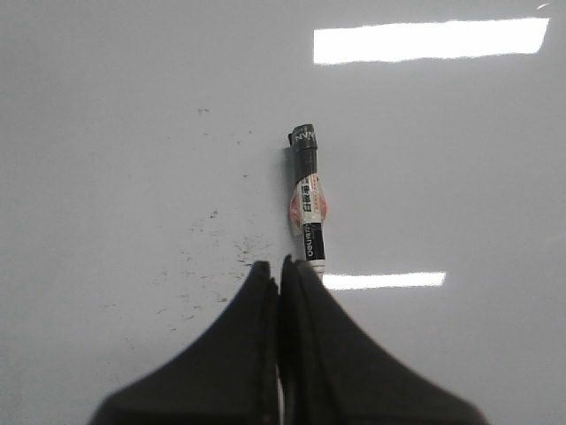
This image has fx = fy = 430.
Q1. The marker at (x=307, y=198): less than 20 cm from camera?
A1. no

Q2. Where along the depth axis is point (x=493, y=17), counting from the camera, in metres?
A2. 0.401 m

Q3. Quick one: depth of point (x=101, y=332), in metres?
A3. 0.327 m

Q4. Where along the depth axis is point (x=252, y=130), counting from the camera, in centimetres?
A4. 37.1 cm

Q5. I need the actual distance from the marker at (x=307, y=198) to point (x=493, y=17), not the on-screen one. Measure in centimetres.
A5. 25.1 cm

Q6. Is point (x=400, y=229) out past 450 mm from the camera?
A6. no

